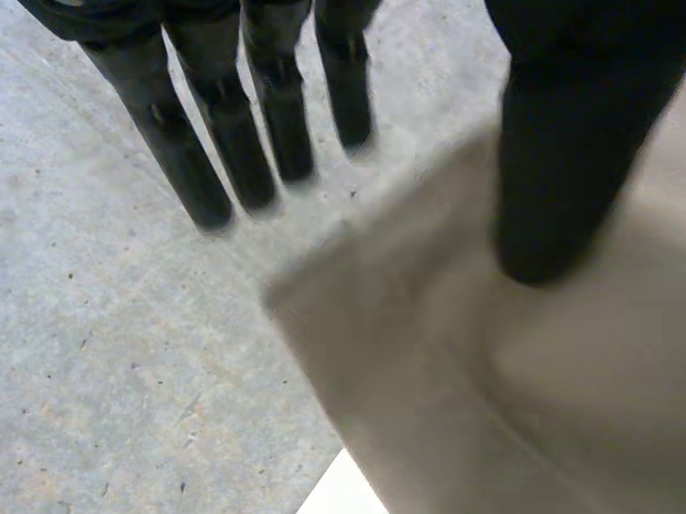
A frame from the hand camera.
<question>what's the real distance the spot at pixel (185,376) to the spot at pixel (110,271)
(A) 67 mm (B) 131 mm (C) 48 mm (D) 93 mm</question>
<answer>B</answer>
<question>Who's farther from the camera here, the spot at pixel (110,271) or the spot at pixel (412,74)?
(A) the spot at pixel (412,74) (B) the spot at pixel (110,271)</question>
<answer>A</answer>
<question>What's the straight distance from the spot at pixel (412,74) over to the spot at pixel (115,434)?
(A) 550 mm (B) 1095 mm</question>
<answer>A</answer>
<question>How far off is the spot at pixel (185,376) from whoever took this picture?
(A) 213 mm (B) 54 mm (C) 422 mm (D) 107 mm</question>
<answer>C</answer>
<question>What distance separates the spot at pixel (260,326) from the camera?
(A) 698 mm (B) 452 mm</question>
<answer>B</answer>
